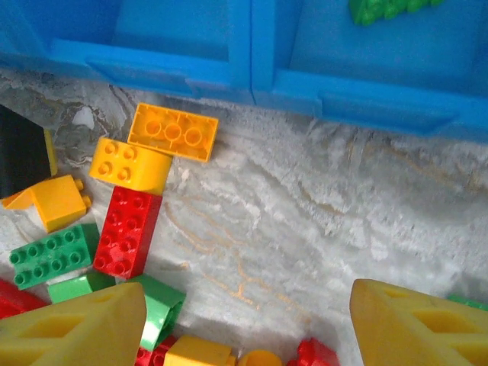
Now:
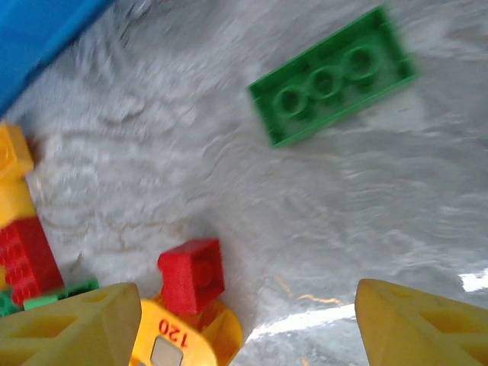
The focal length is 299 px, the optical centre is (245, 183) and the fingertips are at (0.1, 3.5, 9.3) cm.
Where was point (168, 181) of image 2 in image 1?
[325, 281]
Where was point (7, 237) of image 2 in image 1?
[134, 200]
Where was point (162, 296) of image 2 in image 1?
out of view
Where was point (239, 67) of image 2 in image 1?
[443, 257]
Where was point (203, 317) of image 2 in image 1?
out of view
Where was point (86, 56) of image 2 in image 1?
[322, 129]
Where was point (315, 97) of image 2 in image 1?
out of view
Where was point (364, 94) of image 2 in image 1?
out of view
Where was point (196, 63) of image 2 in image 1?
[413, 224]
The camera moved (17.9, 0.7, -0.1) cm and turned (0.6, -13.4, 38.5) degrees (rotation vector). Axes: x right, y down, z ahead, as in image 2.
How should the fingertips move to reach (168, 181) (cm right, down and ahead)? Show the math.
Match in image 1: (325, 281)
Lens distortion: small
With the camera's turn undone = (325, 281) rotated by (-0.6, 13.4, -38.5) degrees = (454, 192)
Shift in x = 454 - 168 = 286 px
Pixels from centre = 454 - 245 = 209 px
Depth = (focal length × move right - pixels from centre × move ahead) / shift = (299 × 17.9 - 209 × (-0.1)) / 286 = (5352.1 - (-20.9)) / 286 = 5373 / 286 = 18.8 cm
Right of the camera = (x - centre x) × depth / focal length = (168 - 245) × 18.8 / 299 = -4.8 cm
Down from the camera = (y - centre y) × depth / focal length = (181 - 183) × 18.8 / 299 = -0.1 cm
Offset = (right, down, depth) - fingertips = (-4.8, -0.1, 18.8) - (0.1, 3.5, 9.3) = (-4.9, -3.6, 9.5) cm
If I closed now, would that point be between the fingertips? no
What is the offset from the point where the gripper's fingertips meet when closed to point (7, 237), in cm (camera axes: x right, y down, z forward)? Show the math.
Match in image 1: (134, 200)
Lens distortion: small
With the camera's turn undone = (134, 200) rotated by (-0.6, 13.4, -38.5) degrees = (237, 242)
Shift in x = 237 - 7 = 230 px
Pixels from centre = 237 - 245 = -8 px
Depth = (focal length × move right - pixels from centre × move ahead) / shift = (299 × 17.9 - (-8) × (-0.1)) / 230 = (5352.1 - 0.8) / 230 = 5351.3 / 230 = 23.3 cm
Right of the camera ≈ -18.8 cm
Down from the camera ≈ 4.3 cm
Offset = (right, down, depth) - fingertips = (-18.8, 4.3, 23.3) - (0.1, 3.5, 9.3) = (-18.9, 0.8, 14.0) cm
If I closed now, would that point be between the fingertips? no
